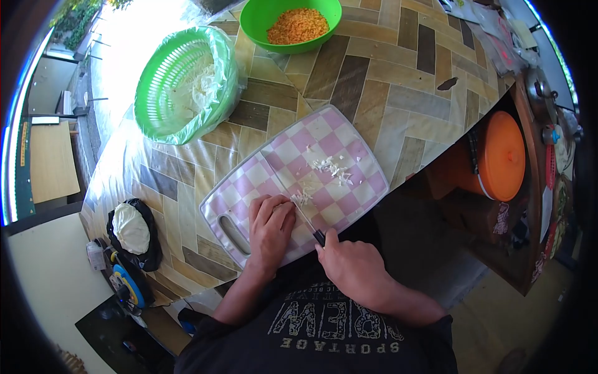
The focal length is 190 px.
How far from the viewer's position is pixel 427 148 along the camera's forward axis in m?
0.334

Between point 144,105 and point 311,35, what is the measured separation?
1.201ft

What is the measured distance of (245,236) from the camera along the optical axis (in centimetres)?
37.9

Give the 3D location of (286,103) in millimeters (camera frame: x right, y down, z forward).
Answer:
(-21, -153, 351)

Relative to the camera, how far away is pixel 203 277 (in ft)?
1.366

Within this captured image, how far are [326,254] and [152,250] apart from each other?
1.563ft

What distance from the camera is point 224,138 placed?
0.370m

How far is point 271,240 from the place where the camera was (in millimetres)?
296

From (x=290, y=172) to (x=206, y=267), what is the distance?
32.1 centimetres

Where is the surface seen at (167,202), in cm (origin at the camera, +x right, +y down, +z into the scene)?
(-32.8, 5.2, 40.4)

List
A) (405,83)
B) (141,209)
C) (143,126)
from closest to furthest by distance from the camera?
(143,126), (405,83), (141,209)

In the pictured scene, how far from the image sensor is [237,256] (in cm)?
38.3

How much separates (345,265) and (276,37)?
0.445 meters

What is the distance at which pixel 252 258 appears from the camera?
0.331 m

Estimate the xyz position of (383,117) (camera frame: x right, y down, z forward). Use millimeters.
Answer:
(170, -128, 337)

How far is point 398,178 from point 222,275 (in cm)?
46.0

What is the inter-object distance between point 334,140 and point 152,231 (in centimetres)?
51.4

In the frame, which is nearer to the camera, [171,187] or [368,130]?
[368,130]

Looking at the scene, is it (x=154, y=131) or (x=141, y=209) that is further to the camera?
(x=141, y=209)

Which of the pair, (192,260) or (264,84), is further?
(192,260)

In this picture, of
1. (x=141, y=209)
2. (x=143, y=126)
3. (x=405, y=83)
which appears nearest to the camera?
(x=143, y=126)

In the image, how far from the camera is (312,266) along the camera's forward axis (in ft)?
1.193

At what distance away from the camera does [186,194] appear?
39.5 cm
